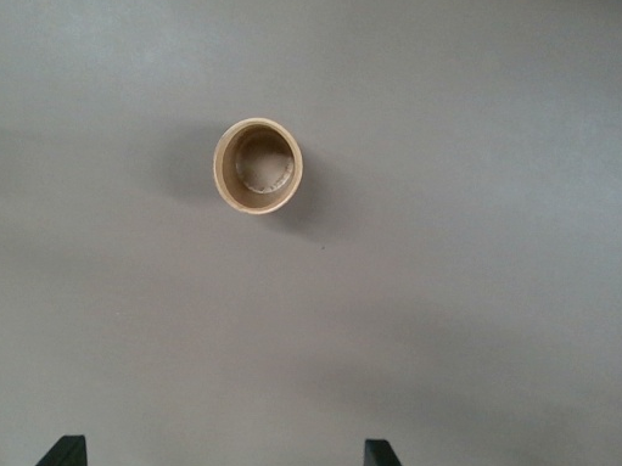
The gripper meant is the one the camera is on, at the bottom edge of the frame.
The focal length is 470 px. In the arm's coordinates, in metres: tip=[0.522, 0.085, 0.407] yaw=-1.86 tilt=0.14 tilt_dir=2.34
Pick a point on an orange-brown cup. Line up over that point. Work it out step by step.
Orange-brown cup: at (258, 166)
Going straight down, the gripper lands at: (271, 247)
Gap right in the picture ≈ -0.014 m
Gap up in the picture ≈ 0.096 m
Picture right, in the arm's axes = (cos(yaw), sin(yaw)) = (cos(-1.86), sin(-1.86)) = (-0.285, -0.958)
Picture up, in the arm's axes = (-sin(yaw), cos(yaw)) = (0.958, -0.285)
Move = gap right × picture right + gap up × picture up = -0.014 × (-0.285, -0.958) + 0.096 × (0.958, -0.285) = (0.096, -0.014) m
Goal = tip + move = (0.522, 0.085) + (0.096, -0.014) = (0.618, 0.071) m
Distance to move = √(0.096² + (-0.014)²) = 0.097 m
Lined up before the move (within 0.02 m)? 0.097 ≥ 0.02, so no
